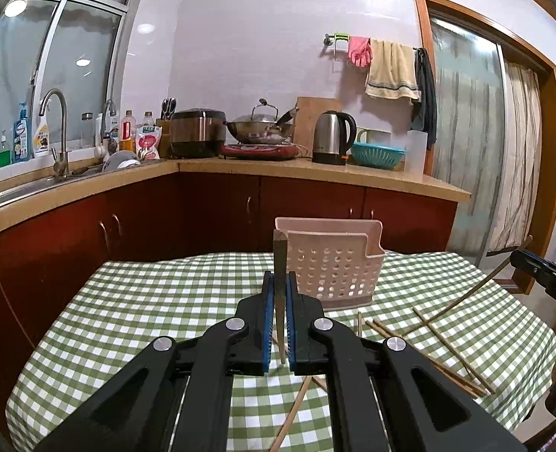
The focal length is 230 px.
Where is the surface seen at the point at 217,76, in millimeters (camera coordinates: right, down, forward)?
(-394, -961, 1237)

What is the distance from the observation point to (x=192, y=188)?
34.99 inches

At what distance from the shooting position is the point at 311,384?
0.784 ft

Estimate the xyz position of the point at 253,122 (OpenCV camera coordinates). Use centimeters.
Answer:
(-10.2, -43.4, 90.9)

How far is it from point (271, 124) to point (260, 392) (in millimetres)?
896

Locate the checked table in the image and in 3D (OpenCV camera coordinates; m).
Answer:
(128,317), at (-0.251, 0.155, 0.311)

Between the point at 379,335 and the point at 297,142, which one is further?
the point at 297,142

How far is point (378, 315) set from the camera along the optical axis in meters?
0.36

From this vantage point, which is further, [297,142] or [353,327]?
[297,142]

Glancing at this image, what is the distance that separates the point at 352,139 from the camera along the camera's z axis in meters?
0.85

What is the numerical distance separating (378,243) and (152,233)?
2.464ft

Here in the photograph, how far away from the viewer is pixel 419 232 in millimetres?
725

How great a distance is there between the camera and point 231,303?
390 mm

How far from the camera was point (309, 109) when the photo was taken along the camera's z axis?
1164 millimetres

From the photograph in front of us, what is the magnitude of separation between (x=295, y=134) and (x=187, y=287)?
1.04 m

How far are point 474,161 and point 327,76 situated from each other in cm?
123.2

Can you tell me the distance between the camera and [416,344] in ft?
0.94

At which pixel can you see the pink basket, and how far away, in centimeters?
[337, 264], 34.7 centimeters

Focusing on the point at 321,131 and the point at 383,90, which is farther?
the point at 383,90
